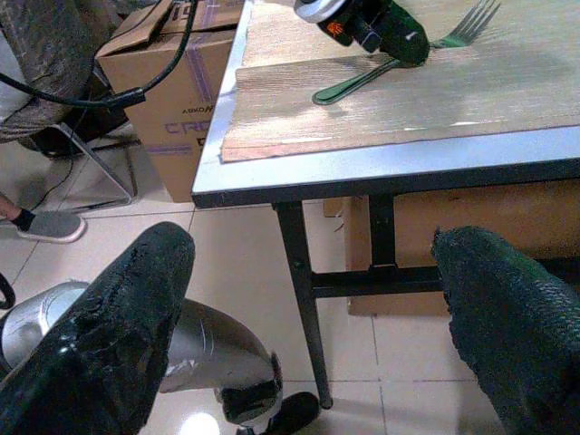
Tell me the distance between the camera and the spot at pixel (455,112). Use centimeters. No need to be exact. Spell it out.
twenty-eight centimetres

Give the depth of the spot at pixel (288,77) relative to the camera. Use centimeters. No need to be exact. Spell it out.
thirty-four centimetres

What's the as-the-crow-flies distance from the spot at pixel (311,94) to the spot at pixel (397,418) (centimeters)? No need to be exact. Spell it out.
seventy centimetres

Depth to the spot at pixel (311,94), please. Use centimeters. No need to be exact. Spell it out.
thirty-two centimetres

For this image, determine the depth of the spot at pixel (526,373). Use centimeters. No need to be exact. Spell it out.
six centimetres

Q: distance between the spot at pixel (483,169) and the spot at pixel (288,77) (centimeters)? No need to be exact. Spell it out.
nineteen centimetres

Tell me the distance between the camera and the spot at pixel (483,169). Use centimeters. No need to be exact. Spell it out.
twenty-five centimetres

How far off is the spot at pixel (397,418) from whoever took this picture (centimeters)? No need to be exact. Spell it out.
seventy-four centimetres

